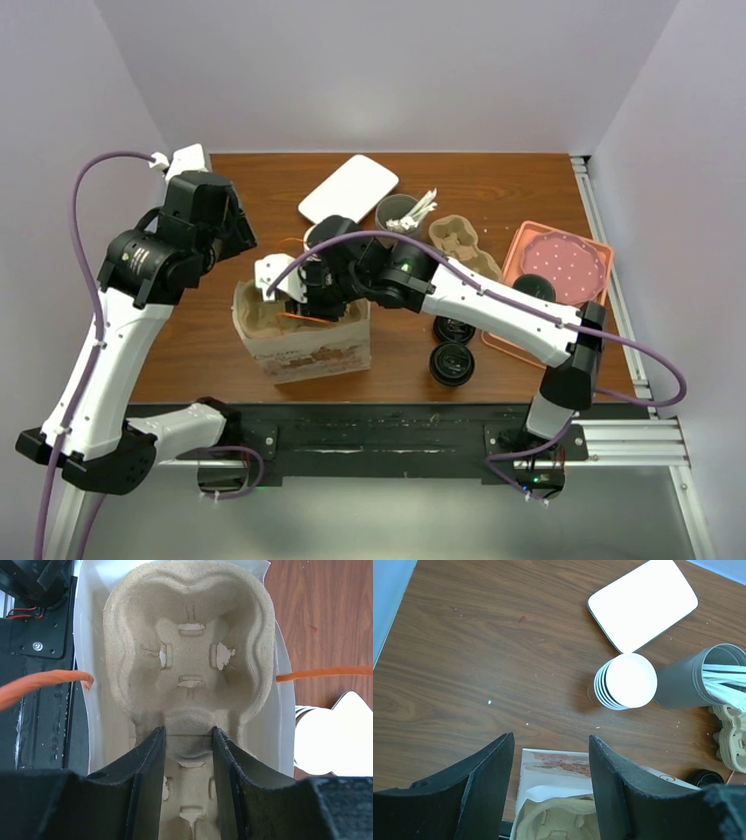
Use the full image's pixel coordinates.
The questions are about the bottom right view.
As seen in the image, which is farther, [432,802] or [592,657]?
[592,657]

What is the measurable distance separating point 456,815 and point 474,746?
410 mm

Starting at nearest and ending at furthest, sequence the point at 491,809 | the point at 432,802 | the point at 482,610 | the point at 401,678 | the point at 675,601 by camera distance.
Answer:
1. the point at 432,802
2. the point at 491,809
3. the point at 401,678
4. the point at 482,610
5. the point at 675,601

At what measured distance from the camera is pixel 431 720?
43.8cm

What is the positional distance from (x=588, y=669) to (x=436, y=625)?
329 mm

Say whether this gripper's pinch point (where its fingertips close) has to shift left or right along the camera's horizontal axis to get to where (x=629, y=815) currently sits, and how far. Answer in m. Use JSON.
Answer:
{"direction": "right", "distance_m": 0.028}

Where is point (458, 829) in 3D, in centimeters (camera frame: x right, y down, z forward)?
(-3.2, 3.9, 6.9)

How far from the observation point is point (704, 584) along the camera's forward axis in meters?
0.582

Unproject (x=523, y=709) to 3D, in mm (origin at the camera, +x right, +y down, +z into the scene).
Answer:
(-82, 16, 471)

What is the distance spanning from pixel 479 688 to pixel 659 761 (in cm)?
42.4

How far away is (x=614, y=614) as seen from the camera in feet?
1.621

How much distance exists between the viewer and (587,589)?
523mm

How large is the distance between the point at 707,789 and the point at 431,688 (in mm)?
498

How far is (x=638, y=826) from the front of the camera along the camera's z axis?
0.060 metres

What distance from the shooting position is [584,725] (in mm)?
491

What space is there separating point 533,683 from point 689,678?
299 mm

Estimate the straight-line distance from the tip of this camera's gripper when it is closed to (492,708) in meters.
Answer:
0.341

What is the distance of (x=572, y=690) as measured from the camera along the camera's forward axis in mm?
494

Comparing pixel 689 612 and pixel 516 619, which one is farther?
pixel 689 612

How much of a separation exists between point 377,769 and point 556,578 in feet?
1.741

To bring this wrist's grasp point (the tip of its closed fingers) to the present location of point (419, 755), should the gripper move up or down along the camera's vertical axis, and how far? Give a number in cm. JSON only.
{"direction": "down", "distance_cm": 7.8}

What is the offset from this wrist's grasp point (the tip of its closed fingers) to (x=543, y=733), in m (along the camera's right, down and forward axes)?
(-0.033, 0.040, 0.326)

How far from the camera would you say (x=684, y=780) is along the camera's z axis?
1.705 feet

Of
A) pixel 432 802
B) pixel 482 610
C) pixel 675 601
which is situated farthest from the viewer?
pixel 675 601

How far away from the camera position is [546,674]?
0.487 m

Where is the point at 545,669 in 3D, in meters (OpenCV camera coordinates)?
(-0.039, -0.070, 0.487)

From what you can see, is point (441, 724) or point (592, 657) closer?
point (441, 724)
